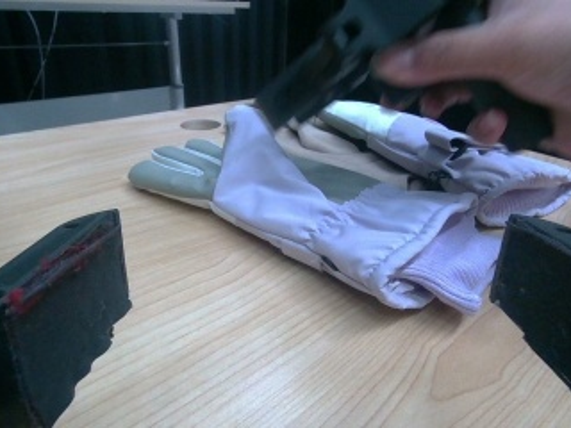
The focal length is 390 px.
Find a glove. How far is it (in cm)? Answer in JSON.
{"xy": [523, 186], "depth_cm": 25.4}
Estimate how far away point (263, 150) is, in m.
0.26
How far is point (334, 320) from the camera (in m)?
0.19
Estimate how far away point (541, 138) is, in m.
0.20
